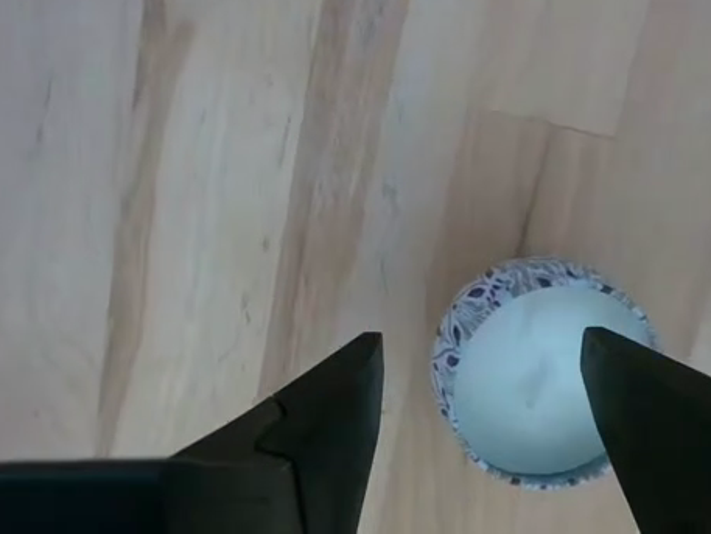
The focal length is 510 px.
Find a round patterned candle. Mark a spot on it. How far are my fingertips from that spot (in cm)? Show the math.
Where the fingertips would meet: at (478, 347), depth ≈ 11.0 cm
Round patterned candle: at (506, 368), depth ≈ 13.1 cm
Ahead = object depth - fingertip depth = 13.1 - 11.0 = 2.1 cm
Right of the fingertips ≈ 0.9 cm
Down from the fingertips ≈ 0.9 cm
Total distance = √(ahead² + right² + down²) = √(2.1² + 0.9² + 0.9²) = 2.5 cm
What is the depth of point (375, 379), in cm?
9.5
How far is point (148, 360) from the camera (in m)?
0.158
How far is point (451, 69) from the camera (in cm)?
14.9
